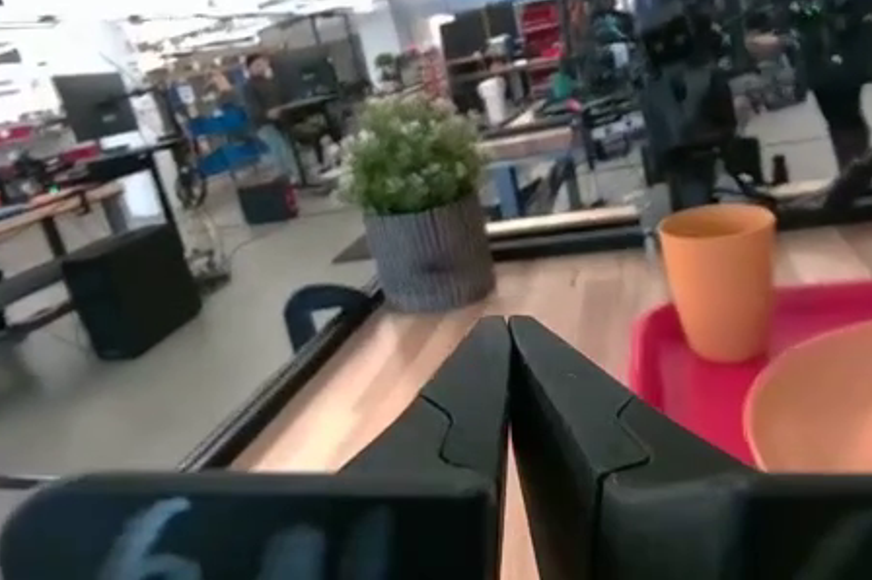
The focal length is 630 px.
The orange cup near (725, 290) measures 7.1 cm across.
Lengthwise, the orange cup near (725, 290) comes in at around 11.8 cm.
